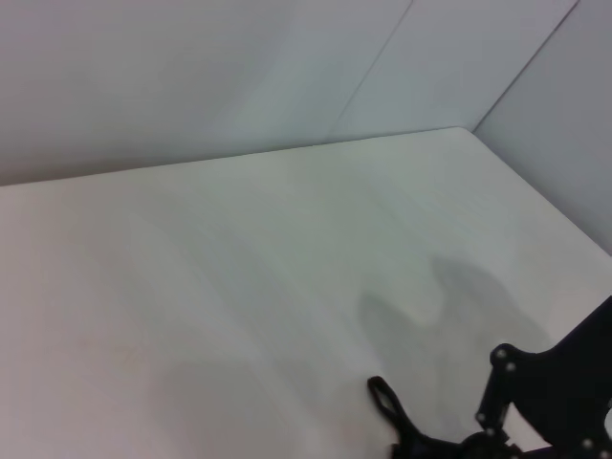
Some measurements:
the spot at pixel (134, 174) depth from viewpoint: 18.1 inches
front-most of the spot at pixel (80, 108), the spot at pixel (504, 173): the spot at pixel (80, 108)
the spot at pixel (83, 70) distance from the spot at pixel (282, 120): 8.8 inches
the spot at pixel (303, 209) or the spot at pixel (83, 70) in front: the spot at pixel (83, 70)
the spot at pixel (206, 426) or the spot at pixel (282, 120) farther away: the spot at pixel (282, 120)
